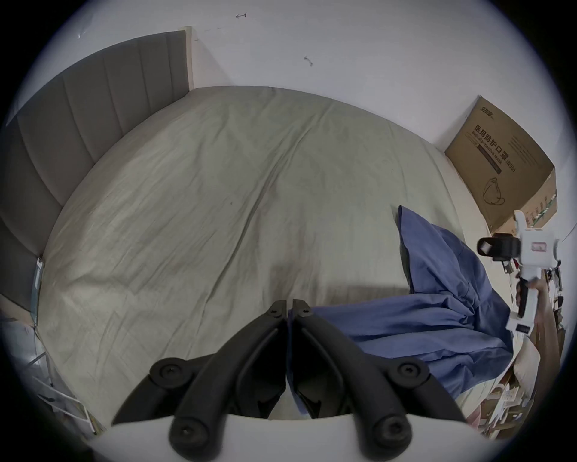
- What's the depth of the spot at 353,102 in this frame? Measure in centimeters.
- 63 cm, roughly.
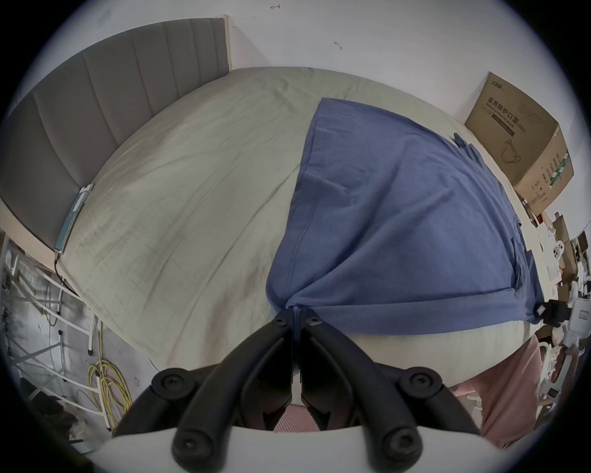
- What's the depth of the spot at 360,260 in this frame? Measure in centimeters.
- 16 cm, roughly.
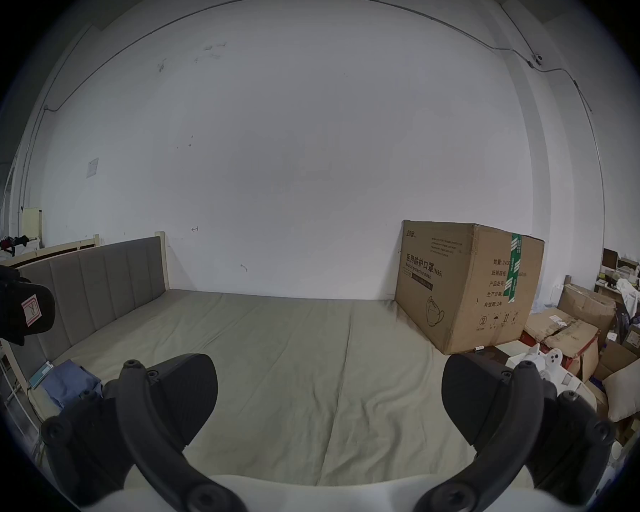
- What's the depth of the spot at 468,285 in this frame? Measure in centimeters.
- 56 cm, roughly.
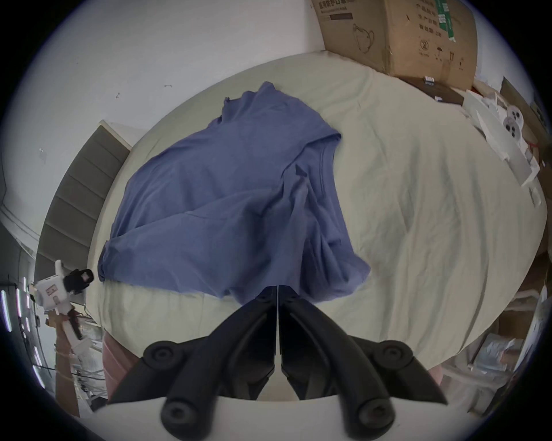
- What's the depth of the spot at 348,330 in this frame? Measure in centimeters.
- 11 cm, roughly.
